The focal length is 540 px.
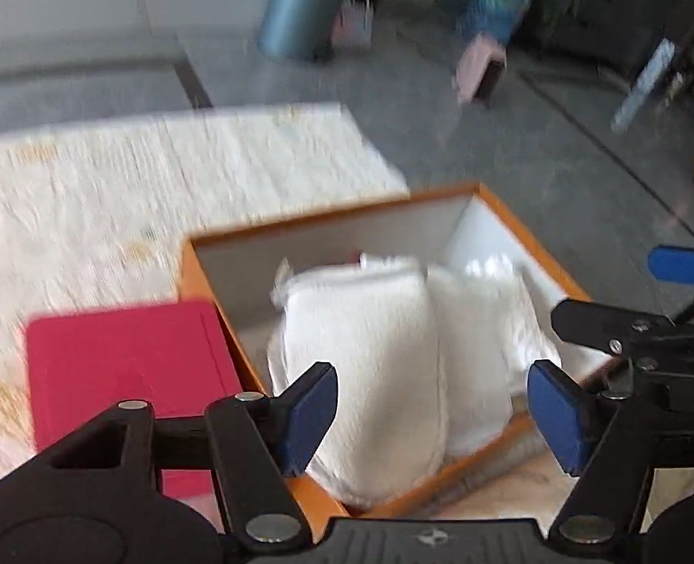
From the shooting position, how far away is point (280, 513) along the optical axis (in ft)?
0.222

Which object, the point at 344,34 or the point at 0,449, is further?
the point at 344,34

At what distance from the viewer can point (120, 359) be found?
0.247 meters

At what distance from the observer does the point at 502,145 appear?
168.8 cm

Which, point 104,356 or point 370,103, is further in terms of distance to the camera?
point 370,103

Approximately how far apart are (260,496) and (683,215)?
7.278 ft

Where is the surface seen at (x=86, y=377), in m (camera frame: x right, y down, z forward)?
(-0.127, 0.047, 0.234)

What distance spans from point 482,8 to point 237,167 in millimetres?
2159

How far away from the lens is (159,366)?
0.252 m

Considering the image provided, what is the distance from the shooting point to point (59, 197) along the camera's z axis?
17.84 inches

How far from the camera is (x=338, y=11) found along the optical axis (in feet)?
5.242

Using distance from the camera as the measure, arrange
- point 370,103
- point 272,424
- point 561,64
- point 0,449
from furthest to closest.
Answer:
point 561,64
point 370,103
point 0,449
point 272,424

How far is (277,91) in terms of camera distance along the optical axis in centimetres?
151.0

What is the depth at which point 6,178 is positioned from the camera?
444 mm

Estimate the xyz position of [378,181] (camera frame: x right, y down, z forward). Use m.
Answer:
(0.036, -0.118, 0.622)

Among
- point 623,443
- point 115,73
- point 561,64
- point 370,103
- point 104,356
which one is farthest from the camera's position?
point 561,64

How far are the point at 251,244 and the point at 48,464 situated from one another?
27.4 cm

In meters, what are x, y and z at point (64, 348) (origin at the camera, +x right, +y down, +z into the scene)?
(-0.143, 0.035, 0.240)

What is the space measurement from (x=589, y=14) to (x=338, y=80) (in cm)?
163.9

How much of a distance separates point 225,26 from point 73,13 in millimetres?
534

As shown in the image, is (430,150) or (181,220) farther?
(430,150)

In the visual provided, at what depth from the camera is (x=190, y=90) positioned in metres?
1.387

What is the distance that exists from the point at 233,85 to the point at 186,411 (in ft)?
4.601
